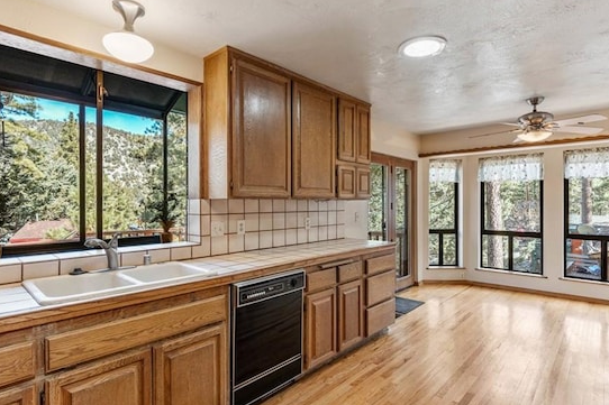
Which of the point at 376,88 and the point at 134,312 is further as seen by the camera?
the point at 376,88

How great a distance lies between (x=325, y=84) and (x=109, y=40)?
1.75m

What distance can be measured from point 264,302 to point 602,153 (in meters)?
4.50

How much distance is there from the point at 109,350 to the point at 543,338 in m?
3.52

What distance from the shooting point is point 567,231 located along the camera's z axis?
4.36 metres

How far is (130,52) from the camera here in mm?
1737

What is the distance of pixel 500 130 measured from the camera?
4.39 metres

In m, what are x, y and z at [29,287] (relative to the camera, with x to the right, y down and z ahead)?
(-1.27, 0.39, 1.55)

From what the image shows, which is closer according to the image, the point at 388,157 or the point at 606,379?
the point at 606,379

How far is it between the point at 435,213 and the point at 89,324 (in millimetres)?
4797

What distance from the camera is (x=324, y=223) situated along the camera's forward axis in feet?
11.5

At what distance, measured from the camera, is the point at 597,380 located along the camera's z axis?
239 cm

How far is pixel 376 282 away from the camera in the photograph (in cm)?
306

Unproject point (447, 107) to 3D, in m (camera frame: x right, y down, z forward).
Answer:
(1.56, -1.04, 3.68)

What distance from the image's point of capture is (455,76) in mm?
2791

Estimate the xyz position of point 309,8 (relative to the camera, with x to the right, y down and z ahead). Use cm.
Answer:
(3, -104, 180)

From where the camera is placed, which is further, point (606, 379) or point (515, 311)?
point (515, 311)

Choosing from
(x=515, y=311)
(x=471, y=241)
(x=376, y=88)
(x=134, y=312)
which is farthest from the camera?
(x=471, y=241)

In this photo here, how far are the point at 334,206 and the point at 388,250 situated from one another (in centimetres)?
77

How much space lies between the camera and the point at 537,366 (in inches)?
103

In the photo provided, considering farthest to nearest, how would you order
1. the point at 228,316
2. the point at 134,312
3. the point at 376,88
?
the point at 376,88 > the point at 228,316 > the point at 134,312

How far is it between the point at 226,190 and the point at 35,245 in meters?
1.16

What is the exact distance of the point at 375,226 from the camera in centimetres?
451
